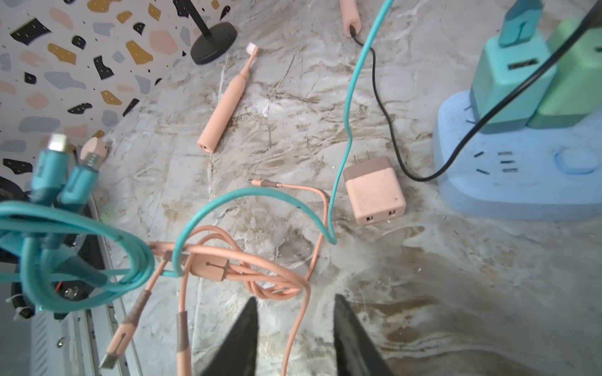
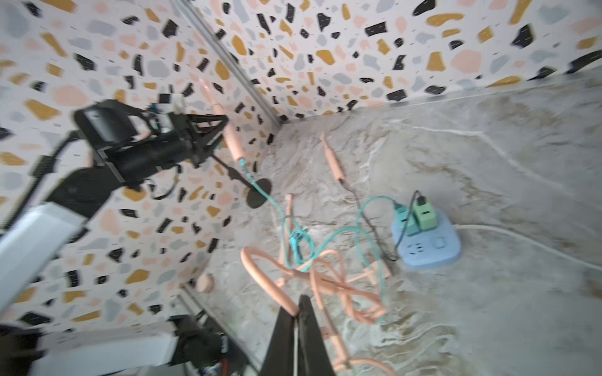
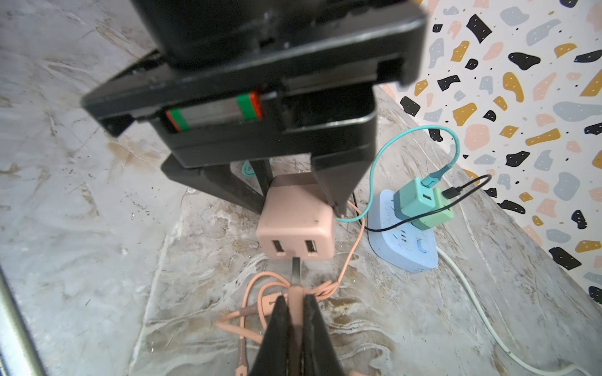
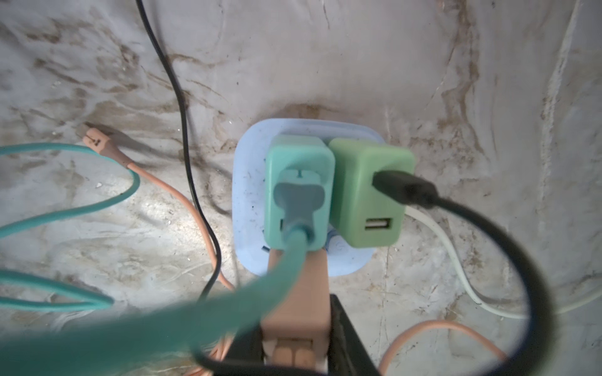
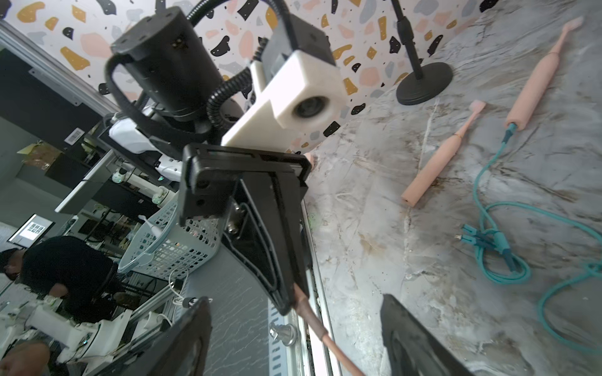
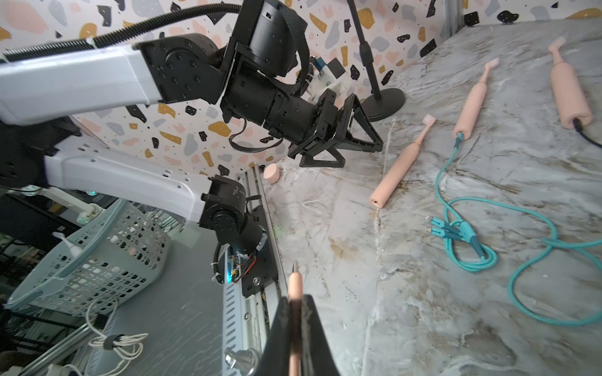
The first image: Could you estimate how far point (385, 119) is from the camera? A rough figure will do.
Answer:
Roughly 0.23 m
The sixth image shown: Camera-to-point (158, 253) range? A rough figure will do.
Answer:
Roughly 0.56 m
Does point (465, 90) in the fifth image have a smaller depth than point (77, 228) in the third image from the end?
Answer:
No
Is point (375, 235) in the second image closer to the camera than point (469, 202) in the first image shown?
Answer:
No
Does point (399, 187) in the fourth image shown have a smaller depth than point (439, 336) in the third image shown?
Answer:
Yes
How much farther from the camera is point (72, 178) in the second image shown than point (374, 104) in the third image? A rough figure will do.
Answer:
0.24 m
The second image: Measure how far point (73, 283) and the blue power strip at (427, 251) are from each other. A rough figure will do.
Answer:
Roughly 0.86 m
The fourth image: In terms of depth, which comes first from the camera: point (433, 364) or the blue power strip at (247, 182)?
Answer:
The blue power strip at (247, 182)
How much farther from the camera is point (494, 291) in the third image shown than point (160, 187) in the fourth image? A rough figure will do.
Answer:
0.20 m
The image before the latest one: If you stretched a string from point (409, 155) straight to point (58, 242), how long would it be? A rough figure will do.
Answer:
Roughly 3.05 m
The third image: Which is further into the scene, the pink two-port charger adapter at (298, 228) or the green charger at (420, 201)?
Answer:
The green charger
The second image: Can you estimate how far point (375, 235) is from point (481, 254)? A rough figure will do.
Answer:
Roughly 0.17 m
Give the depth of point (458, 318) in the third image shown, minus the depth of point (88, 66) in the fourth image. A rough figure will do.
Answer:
0.16 m
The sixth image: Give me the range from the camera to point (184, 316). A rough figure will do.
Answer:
Roughly 0.41 m
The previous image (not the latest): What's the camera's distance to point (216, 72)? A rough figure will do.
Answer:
Roughly 0.18 m
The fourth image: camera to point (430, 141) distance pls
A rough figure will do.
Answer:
Roughly 0.16 m
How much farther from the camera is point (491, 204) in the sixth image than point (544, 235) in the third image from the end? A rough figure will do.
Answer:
0.07 m
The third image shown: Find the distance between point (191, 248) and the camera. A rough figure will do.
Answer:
Roughly 0.20 m
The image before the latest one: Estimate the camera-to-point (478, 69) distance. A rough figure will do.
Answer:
Roughly 0.42 m
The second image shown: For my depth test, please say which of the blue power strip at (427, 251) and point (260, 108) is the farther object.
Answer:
Point (260, 108)
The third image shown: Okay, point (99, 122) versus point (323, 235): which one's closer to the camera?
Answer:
Point (99, 122)
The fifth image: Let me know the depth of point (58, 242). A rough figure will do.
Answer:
Roughly 2.04 m
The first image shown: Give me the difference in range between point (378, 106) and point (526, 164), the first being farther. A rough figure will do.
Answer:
Roughly 0.10 m
